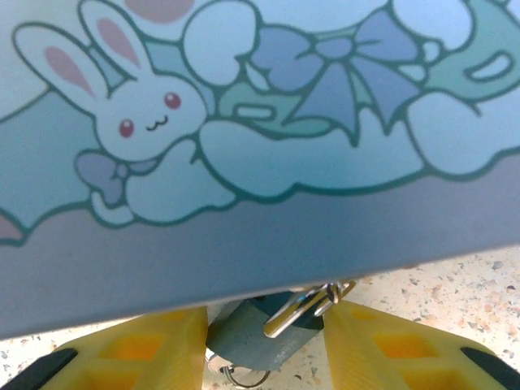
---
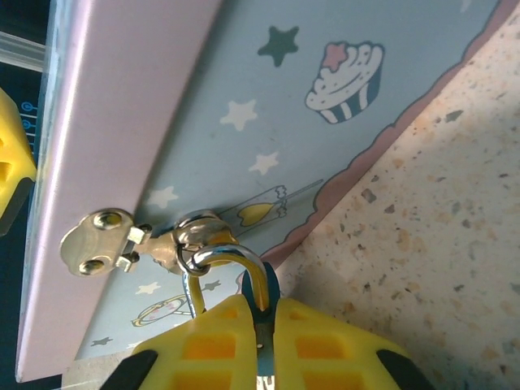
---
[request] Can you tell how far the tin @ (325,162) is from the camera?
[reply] 0.079 metres.
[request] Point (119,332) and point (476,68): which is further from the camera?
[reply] Point (119,332).
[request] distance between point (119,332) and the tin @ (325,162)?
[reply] 0.095 metres.
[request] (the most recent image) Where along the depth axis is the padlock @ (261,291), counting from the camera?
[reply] 0.086 metres.
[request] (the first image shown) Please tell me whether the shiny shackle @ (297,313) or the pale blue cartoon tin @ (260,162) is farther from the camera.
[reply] The shiny shackle.
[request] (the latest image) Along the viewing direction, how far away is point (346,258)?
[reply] 0.093 metres.
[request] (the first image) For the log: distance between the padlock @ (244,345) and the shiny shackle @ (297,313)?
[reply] 0.020 metres.
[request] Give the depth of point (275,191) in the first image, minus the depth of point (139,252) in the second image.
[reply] -0.040 metres.
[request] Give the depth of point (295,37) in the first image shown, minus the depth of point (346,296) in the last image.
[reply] -0.055 metres.
